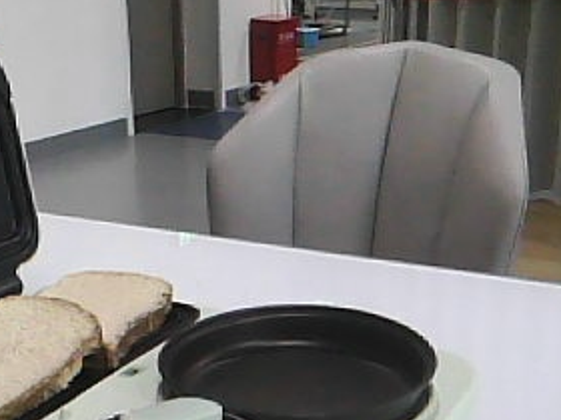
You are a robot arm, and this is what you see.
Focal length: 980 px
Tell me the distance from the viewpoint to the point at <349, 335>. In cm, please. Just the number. 64.1
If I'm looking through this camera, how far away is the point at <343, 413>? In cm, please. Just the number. 51.2
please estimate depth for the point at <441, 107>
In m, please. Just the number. 1.442
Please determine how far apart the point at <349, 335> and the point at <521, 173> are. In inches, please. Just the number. 28.6
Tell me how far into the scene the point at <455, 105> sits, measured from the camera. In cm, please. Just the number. 142.8
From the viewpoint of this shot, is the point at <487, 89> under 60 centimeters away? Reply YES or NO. NO.
